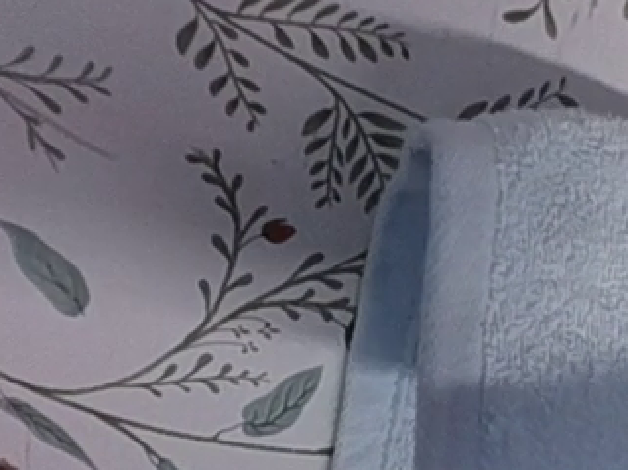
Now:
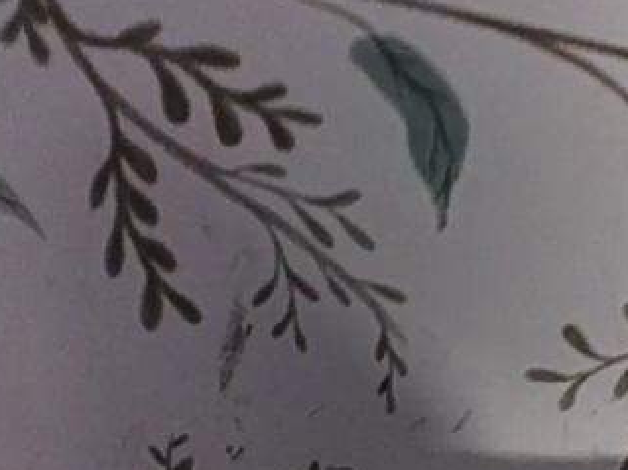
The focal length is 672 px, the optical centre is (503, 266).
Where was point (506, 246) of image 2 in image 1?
out of view
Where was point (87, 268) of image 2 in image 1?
out of view
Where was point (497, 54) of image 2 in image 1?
out of view
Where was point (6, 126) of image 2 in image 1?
out of view
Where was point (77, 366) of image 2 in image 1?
out of view
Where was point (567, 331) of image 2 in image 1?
out of view
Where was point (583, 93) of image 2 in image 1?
out of view
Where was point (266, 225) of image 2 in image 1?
out of view
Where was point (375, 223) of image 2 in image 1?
out of view
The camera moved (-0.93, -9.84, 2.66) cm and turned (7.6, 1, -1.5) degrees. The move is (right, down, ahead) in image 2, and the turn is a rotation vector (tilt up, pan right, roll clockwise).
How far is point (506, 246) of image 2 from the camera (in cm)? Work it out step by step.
Same point in image 1: out of view, so can't triangulate
Estimated depth ≈ 9.8 cm
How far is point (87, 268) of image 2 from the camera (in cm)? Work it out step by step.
Same point in image 1: out of view, so can't triangulate
Estimated depth ≈ 7.7 cm
